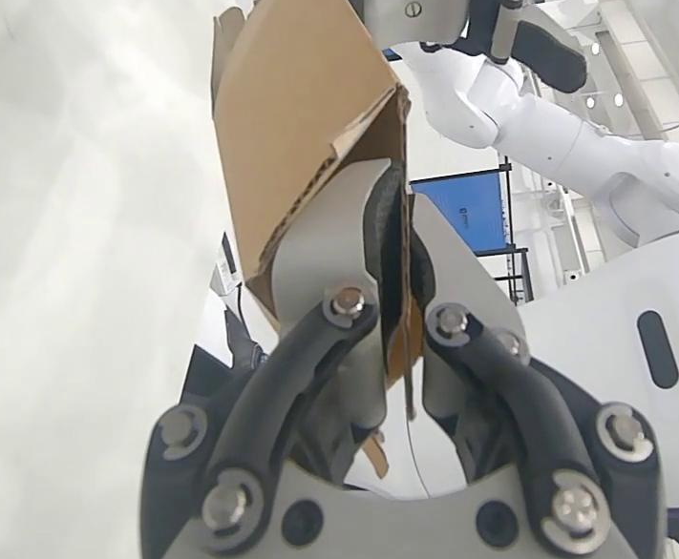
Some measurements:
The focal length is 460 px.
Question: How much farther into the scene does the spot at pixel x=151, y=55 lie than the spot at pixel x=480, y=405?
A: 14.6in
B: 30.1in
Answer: A

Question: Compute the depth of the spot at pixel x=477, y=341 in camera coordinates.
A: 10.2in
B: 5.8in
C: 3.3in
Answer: C

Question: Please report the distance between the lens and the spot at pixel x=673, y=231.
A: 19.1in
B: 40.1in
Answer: A

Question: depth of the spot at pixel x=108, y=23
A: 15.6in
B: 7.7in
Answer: A

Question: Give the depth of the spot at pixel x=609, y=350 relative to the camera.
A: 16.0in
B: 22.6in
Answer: A

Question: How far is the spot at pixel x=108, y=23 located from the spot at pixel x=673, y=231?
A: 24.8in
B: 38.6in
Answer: A

